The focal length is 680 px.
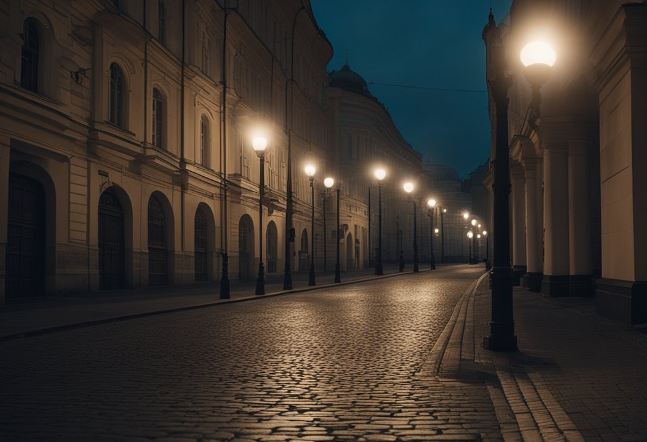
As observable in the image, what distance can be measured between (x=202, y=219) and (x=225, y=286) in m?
13.4

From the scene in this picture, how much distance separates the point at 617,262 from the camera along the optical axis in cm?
1142

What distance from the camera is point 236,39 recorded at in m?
37.1

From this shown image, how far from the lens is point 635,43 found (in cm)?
1042

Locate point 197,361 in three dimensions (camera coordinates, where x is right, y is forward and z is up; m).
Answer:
(-1.54, 8.35, -1.72)

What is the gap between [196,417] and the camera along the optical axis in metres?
5.38

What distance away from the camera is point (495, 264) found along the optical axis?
357 inches

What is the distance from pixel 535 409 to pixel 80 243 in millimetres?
19194

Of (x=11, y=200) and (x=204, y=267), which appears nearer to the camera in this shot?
(x=11, y=200)

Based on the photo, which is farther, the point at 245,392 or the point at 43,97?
the point at 43,97

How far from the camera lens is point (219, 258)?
33.7 meters

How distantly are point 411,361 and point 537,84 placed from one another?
3.78 metres

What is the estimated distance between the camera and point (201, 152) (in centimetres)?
3313

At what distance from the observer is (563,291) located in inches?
726

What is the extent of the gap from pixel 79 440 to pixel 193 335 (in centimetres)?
660

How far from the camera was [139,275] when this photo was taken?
2616cm

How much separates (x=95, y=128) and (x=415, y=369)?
17.8 metres

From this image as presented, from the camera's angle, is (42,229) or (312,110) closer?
(42,229)

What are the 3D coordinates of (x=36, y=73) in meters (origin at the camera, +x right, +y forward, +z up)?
(-8.33, 20.23, 4.27)

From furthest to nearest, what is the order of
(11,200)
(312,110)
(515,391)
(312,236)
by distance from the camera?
(312,110) > (312,236) > (11,200) > (515,391)

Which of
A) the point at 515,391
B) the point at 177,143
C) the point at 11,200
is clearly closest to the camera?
the point at 515,391

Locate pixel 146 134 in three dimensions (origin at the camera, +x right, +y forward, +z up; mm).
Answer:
(-6879, 26867, 3374)

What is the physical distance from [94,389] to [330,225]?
4872cm
